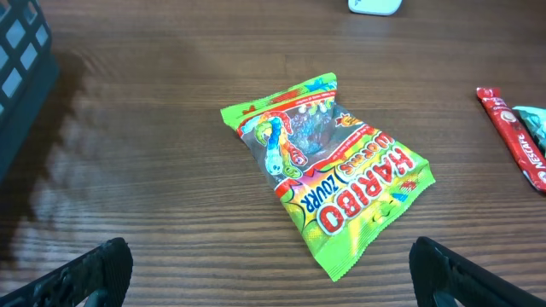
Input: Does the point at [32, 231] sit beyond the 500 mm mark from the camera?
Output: no
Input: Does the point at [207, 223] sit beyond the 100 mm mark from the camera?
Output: yes
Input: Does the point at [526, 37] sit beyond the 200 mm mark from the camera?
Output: yes
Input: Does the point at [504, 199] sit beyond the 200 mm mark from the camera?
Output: yes
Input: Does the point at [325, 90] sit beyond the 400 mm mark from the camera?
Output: no
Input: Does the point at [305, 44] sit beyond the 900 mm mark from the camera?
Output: no
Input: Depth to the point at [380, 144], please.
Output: The depth of the point at [380, 144] is 257 mm.
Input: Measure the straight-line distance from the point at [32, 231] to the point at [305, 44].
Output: The distance of the point at [32, 231] from the point at [305, 44] is about 368 mm.
